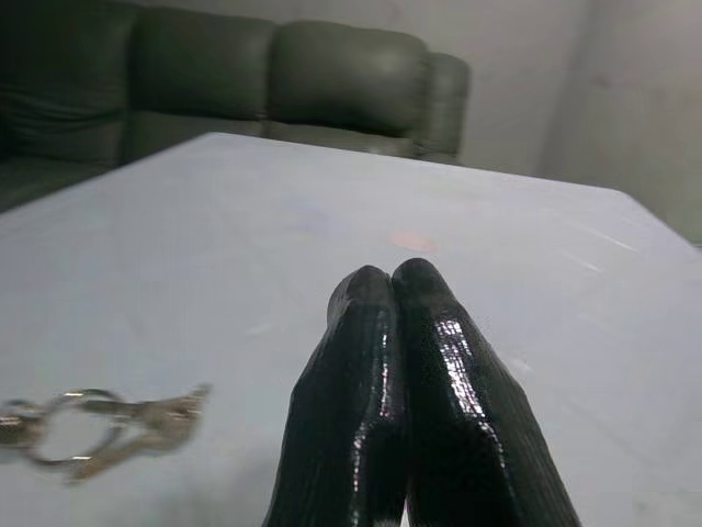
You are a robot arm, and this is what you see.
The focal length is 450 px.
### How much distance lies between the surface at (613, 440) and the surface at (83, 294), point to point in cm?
32.4 cm.

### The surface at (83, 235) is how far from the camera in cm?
37.1 cm.

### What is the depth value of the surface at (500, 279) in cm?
40.0 cm.

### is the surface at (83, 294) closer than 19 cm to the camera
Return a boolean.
False

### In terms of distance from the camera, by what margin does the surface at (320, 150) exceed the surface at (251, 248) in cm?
51.2 cm.

